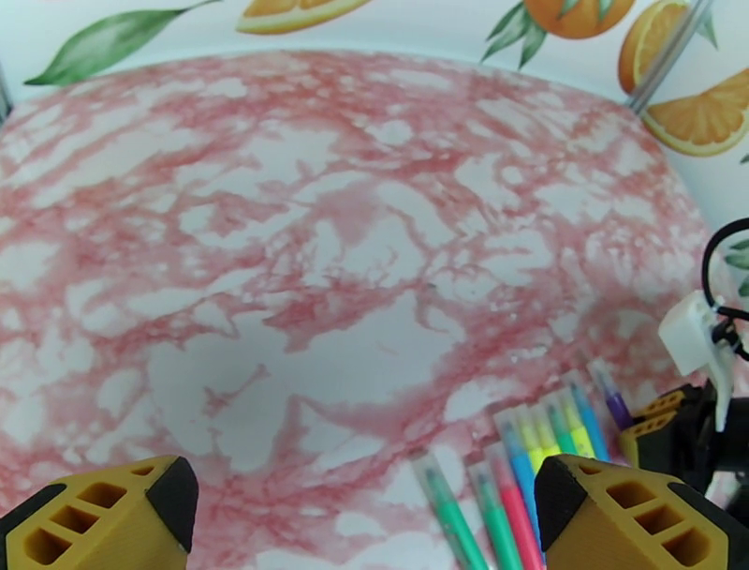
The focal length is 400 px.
If the yellow pen seen at (x=579, y=432) gets towed away from the middle of the image, which side goes first, left or right?
=> Right.
If the gripper sweeps from the far right of the camera view to the far left, does it pass the yellow pen seen at (x=579, y=432) before or after passing its current position?
=> Before.
If the left and right halves of the photo were swapped, would the translucent tube-shaped cap seen at (x=495, y=452) end up in the right half?
=> No.
